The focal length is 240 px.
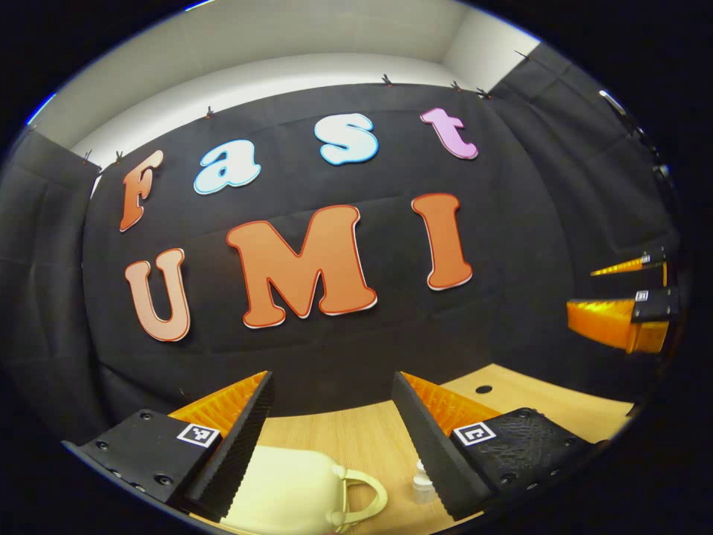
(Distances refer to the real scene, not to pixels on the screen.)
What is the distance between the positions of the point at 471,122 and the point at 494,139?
0.382 ft

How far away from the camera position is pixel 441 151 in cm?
68.6

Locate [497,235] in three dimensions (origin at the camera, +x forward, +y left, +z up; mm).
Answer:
(693, -477, 121)

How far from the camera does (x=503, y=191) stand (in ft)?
2.289

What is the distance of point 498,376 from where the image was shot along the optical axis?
66.7 cm

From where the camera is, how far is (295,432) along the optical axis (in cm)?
57.7

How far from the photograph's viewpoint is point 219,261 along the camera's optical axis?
24.46 inches

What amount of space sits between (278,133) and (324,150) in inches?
7.42

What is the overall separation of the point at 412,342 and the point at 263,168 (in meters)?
0.768

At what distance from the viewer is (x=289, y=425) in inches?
24.23

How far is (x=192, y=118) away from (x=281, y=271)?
901 millimetres

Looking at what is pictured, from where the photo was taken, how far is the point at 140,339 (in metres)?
0.579

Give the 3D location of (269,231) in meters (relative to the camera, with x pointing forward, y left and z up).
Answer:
(0.632, 0.245, 0.117)

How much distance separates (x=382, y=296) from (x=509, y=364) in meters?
0.612

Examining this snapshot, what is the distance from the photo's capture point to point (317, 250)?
644 mm

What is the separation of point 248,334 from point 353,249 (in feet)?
1.376

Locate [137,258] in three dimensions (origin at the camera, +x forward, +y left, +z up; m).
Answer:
(0.603, 0.809, 0.046)

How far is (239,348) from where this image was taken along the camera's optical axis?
0.622m
